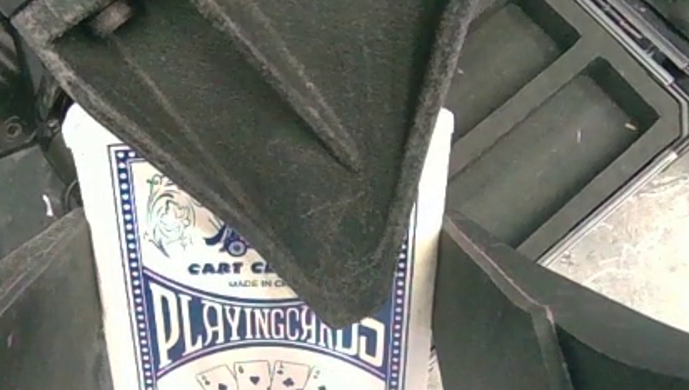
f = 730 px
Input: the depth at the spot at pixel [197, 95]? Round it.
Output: About 11 cm.
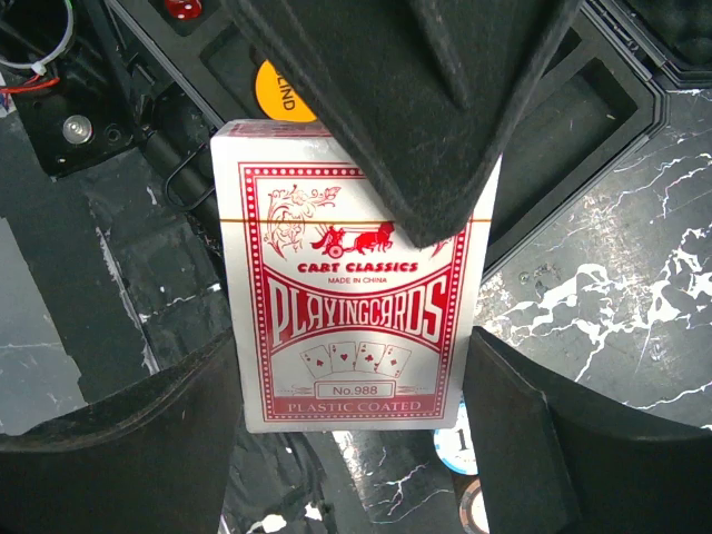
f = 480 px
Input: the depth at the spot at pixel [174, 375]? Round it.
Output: About 10 cm.
